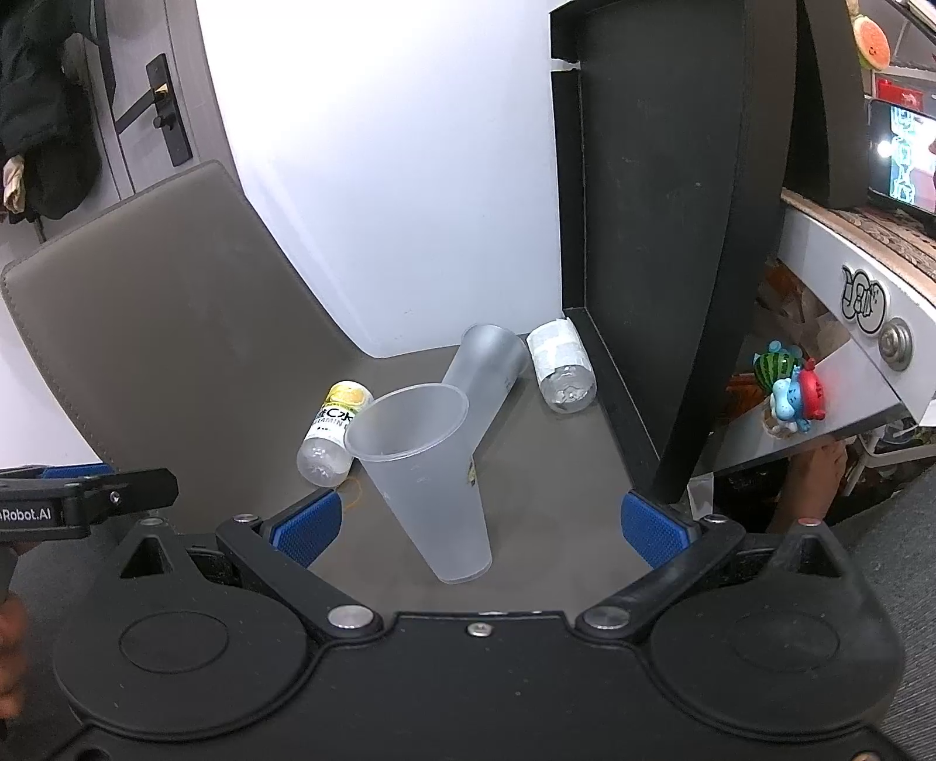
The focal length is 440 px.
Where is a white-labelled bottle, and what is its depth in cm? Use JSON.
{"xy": [561, 369], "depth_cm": 45.2}
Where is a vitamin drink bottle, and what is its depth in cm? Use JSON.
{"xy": [333, 434], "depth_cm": 46.4}
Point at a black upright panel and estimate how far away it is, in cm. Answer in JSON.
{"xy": [660, 235], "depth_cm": 33.2}
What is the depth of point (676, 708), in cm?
3.7
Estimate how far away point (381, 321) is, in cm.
69.2
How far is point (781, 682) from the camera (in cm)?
3.5
